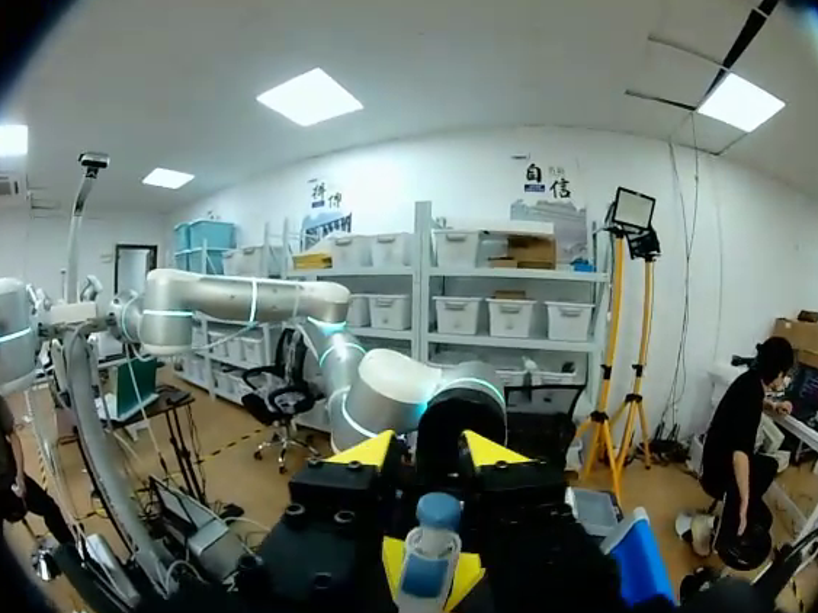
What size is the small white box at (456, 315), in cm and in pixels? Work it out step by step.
Physical size ≈ 24.0 cm
Opposite edges: (438, 315), (477, 315)
Size in the image = 477 - 438 = 39 px
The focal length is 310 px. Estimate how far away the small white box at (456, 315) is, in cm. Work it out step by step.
Distance from the camera = focal length · physical size / size in the image = 310 · 24.0 / 39 = 190.8 cm
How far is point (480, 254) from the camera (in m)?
2.127
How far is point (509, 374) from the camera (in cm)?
172.8
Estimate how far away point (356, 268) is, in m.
2.051
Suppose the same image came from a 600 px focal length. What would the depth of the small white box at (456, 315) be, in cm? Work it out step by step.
Distance from the camera = focal length · physical size / size in the image = 600 · 24.0 / 39 = 369.2 cm
